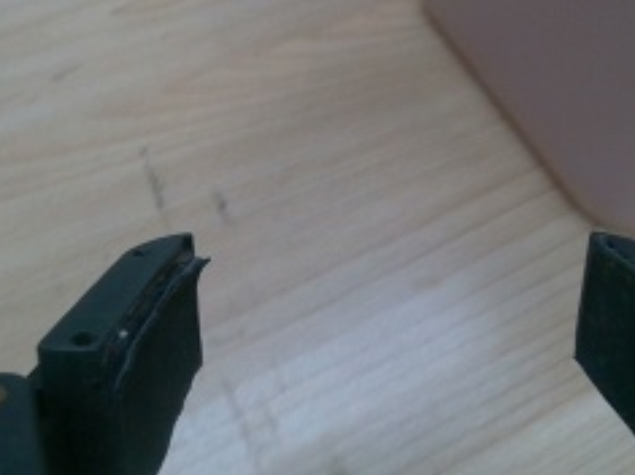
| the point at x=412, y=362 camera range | 0.19m. |
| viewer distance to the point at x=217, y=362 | 0.19m. |
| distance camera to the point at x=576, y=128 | 0.20m. |
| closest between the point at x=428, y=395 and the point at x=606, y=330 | The point at x=606, y=330. |
